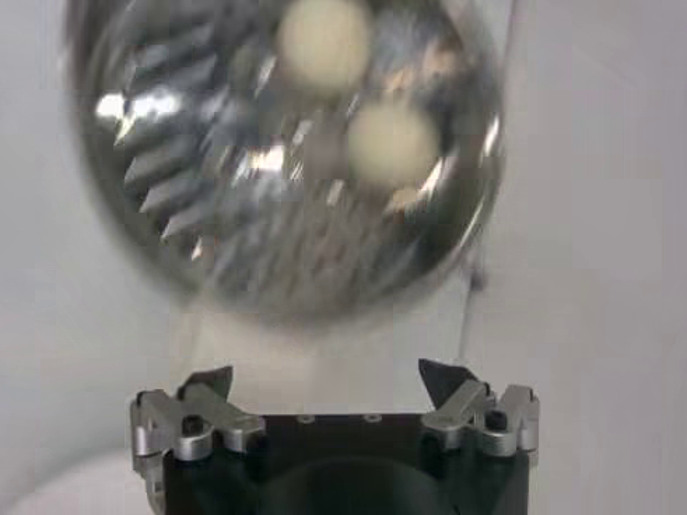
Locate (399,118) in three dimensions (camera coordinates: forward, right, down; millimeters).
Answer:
(368, 43, -109)

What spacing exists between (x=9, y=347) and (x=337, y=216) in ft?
1.030

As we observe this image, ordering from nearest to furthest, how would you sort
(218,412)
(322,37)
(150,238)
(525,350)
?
(218,412) → (150,238) → (322,37) → (525,350)

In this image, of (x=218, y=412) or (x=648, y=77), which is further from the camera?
(x=648, y=77)

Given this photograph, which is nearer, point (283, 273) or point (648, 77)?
point (283, 273)

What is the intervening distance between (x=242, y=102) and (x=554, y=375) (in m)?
0.534

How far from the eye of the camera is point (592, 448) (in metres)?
0.645

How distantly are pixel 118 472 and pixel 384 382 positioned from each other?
0.288 metres

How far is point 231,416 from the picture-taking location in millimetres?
157

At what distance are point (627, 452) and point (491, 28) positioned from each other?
2.039 feet

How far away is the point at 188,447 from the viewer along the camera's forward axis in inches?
5.43

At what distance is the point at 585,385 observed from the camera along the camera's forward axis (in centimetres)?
65.2

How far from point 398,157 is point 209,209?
0.491 feet

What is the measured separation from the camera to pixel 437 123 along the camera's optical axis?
37.1cm

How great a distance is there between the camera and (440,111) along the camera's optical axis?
376 mm

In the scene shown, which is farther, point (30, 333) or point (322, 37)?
point (30, 333)

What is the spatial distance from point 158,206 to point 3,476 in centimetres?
28.8

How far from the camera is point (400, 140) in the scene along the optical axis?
1.191ft

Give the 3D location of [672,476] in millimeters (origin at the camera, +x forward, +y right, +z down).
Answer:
(698, 476, 318)

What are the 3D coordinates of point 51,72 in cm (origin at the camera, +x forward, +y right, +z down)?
(42.3, -28.2, -17.9)

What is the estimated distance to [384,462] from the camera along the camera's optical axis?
0.453ft

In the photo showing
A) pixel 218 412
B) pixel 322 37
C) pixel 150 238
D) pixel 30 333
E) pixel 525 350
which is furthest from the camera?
pixel 525 350

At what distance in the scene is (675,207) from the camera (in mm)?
763
